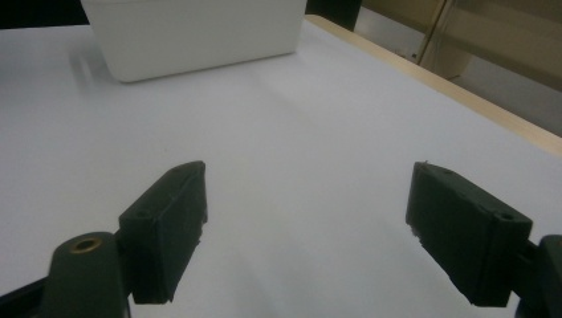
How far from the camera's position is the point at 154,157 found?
0.253m

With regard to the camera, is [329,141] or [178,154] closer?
[178,154]

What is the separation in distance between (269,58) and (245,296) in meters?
0.336

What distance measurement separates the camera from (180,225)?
2.95 inches

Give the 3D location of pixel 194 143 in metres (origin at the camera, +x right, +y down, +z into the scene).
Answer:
(-0.081, -0.015, 0.270)

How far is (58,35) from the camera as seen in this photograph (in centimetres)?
41.3

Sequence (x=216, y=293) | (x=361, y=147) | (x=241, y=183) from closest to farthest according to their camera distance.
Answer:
(x=216, y=293) → (x=241, y=183) → (x=361, y=147)

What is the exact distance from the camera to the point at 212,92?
1.116ft

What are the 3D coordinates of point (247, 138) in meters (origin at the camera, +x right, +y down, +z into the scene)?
(-0.032, -0.021, 0.284)

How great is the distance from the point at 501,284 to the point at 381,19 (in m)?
2.785

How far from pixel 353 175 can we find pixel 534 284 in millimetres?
195

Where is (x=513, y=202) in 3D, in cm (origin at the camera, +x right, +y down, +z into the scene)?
(20.3, 3.7, 24.8)

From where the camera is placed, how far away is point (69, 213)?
20.5 centimetres

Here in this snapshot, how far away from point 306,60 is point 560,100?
2.369 metres

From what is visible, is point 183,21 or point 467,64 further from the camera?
point 467,64

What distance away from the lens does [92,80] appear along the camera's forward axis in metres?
0.335

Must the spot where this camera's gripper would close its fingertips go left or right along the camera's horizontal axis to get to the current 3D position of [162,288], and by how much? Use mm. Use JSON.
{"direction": "left", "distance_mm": 37}

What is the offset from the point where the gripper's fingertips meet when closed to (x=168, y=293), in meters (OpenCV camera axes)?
(-0.036, 0.024, -0.044)

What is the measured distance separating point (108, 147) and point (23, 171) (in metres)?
0.062

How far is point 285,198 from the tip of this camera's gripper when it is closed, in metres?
0.123

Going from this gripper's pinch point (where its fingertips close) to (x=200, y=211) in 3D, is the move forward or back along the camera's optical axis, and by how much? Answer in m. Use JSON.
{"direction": "back", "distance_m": 0.023}

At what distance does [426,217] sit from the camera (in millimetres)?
91

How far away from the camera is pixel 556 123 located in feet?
5.488

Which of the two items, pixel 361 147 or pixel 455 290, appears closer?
pixel 455 290

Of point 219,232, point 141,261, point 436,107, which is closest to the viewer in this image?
point 141,261

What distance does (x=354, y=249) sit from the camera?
0.666 feet

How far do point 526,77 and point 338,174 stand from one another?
1.624 m
